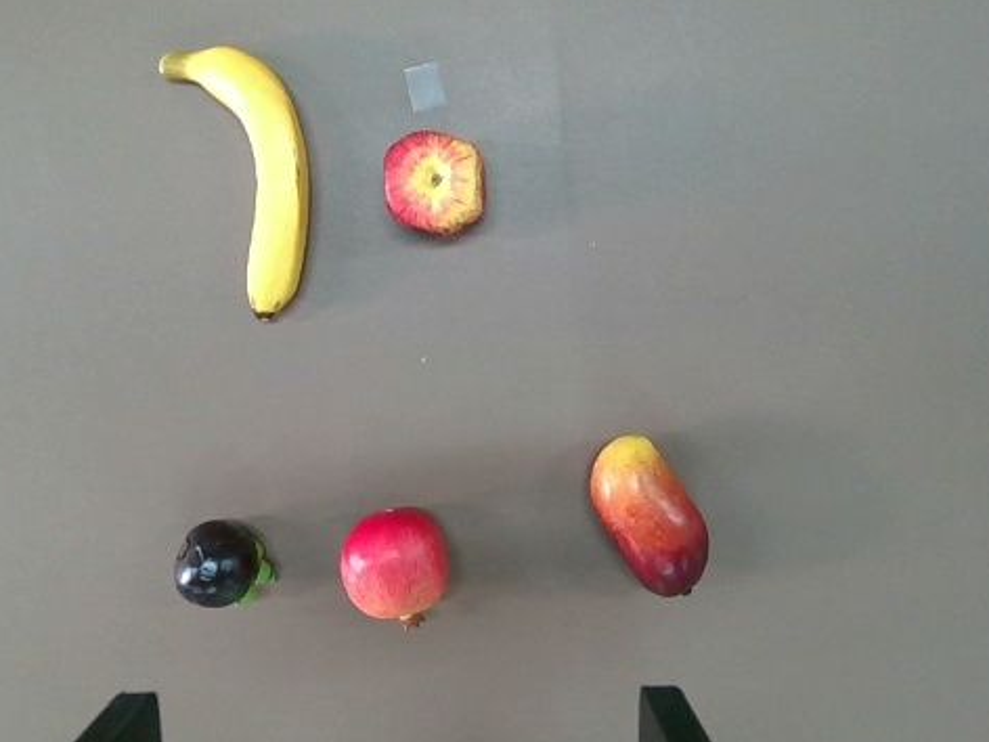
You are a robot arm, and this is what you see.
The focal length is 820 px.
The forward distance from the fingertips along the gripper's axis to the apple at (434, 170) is 14 inches.
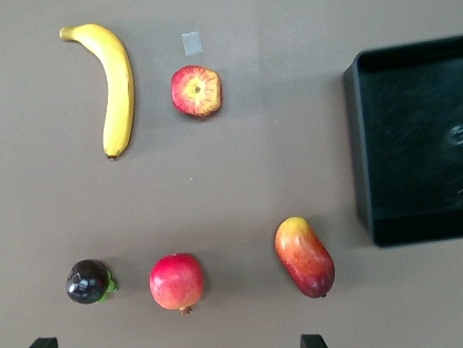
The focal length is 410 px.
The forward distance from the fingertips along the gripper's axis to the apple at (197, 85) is 15 inches.
